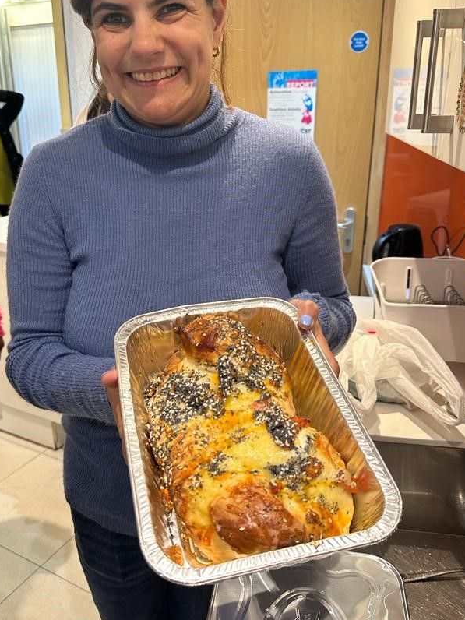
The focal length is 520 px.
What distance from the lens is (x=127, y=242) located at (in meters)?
0.81

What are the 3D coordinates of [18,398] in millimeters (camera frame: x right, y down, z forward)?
(-941, 386, 2279)

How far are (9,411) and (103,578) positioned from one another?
1.63 metres

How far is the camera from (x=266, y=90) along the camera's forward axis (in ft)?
7.94

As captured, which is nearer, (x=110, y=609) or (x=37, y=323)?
(x=37, y=323)

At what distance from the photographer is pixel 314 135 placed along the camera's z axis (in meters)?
2.39

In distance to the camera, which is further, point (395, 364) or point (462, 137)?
point (395, 364)

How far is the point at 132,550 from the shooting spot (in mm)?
931

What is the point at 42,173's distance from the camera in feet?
2.67

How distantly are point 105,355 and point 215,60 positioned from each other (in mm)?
650

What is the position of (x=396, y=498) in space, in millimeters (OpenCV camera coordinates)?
(166, 190, 548)

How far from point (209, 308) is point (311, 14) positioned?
6.50 ft

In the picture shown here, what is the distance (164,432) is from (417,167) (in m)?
1.93

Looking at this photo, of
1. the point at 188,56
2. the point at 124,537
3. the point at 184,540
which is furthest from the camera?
the point at 124,537

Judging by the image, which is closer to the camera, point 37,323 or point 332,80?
point 37,323

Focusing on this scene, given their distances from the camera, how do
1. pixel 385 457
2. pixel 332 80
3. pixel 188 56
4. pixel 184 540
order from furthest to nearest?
pixel 332 80 > pixel 385 457 > pixel 188 56 > pixel 184 540

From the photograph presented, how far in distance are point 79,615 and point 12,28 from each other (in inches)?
175

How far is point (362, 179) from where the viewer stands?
2.38 m

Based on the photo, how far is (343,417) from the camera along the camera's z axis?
2.11ft

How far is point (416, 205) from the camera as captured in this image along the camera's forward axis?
2.28m

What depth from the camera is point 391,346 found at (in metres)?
1.23

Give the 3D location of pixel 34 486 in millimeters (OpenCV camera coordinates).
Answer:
(-816, 724, 2164)

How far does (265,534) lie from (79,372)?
363 millimetres
